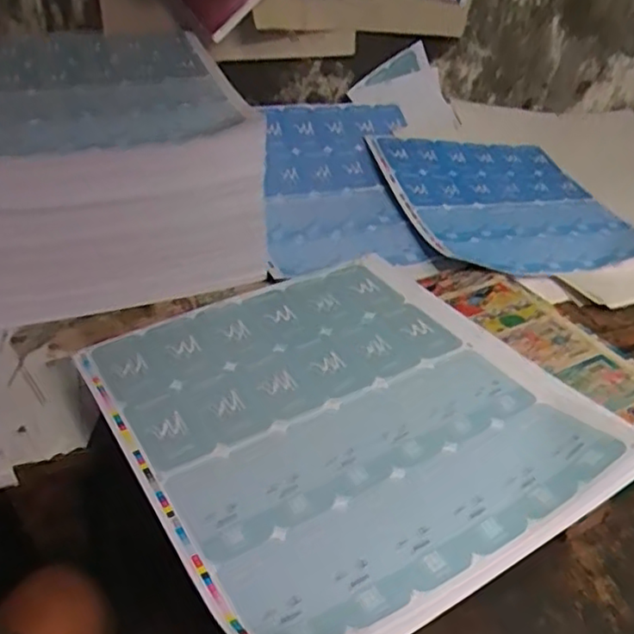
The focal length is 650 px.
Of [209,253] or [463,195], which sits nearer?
[209,253]

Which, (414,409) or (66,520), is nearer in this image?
(414,409)

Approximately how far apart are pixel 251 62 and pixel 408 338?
0.604 metres

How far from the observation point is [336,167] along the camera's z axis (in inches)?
41.13

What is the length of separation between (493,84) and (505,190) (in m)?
0.309

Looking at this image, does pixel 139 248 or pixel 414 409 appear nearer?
pixel 414 409

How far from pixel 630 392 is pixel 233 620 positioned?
469 millimetres

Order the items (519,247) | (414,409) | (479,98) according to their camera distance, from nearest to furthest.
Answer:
(414,409)
(519,247)
(479,98)

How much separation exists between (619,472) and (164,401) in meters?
0.399

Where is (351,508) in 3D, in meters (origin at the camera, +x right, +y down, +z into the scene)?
(0.027, 0.147, 0.489)

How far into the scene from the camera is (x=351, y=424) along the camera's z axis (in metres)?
0.563

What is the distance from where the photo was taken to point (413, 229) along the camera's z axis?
961 mm

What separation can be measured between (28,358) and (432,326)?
447 millimetres

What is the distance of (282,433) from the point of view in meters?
0.556

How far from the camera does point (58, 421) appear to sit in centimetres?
65.4

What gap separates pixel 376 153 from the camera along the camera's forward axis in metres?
1.060

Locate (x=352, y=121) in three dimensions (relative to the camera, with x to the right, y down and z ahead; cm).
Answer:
(6.0, -32.5, 110.8)

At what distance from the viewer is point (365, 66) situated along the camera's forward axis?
3.688ft

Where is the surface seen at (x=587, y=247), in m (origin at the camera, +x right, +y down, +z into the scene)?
(0.381, -0.097, 0.914)

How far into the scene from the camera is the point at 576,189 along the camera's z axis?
107.4cm

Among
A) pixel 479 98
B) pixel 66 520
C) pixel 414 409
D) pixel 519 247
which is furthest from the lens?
pixel 479 98

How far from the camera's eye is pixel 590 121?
1.348 meters

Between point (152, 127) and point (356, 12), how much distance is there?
46.5cm
